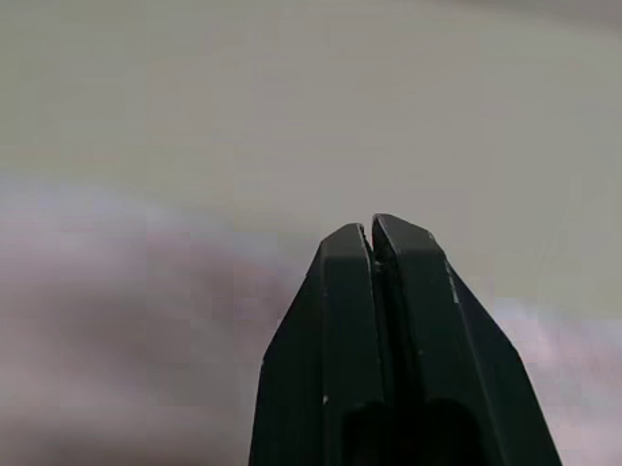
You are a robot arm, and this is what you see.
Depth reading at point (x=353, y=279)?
Roughly 0.075 m
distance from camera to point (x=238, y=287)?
Roughly 0.137 m
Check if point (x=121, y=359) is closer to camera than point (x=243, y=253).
Yes
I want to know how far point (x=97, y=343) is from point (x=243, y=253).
Roughly 0.043 m
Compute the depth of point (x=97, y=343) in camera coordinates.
Roughly 0.122 m
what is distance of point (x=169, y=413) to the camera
Roughly 0.110 m
